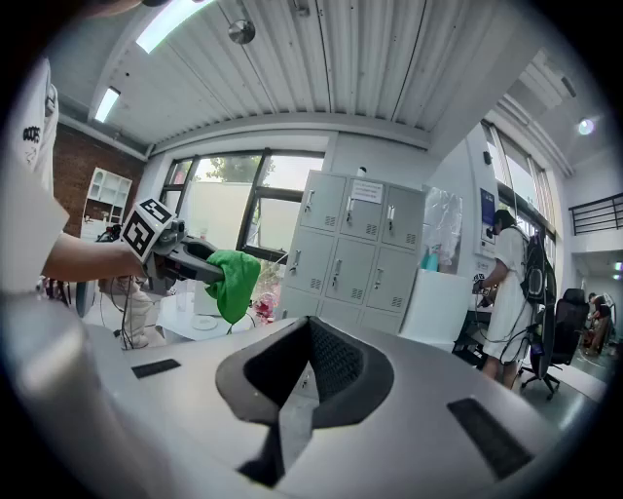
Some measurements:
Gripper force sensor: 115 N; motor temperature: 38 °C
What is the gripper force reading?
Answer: 115 N
How far does the camera sit from the paper notice near column 366, row 192, in metres?
Answer: 0.994
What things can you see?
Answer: Lockers, a green cloth, a gripper, people, an office chair
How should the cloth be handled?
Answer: Pinch a fold of it firmly and lift it clear so that it doesn't snag on anything.
How far is the spot at column 307, row 163 to the paper notice near column 366, row 192, in metres?
Answer: 1.220
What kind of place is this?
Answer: A bright indoor workspace with large windows
Depth estimate for the spot at column 300, row 138, please. I need it in metres.
Answer: 1.635
